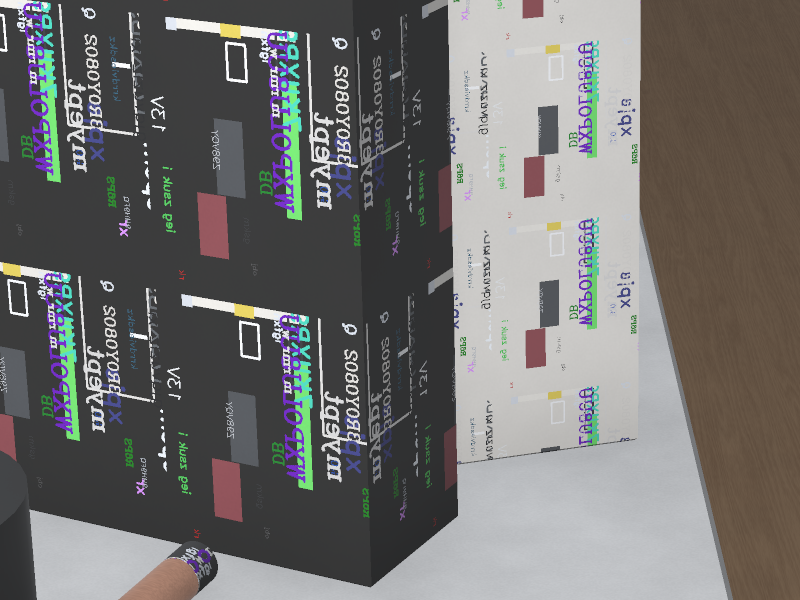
the depth at the spot at pixel (372, 409) in centimetres?
=> 79.1
the depth at the spot at pixel (129, 404) in centimetres?
=> 83.2
the depth at the spot at pixel (227, 320) in centimetres?
=> 80.2
the depth at the spot at pixel (601, 151) in centimetres?
=> 86.8
the depth at the spot at pixel (458, 309) in centimetres?
=> 87.3
the depth at the spot at pixel (646, 88) in centimetres?
=> 461.1
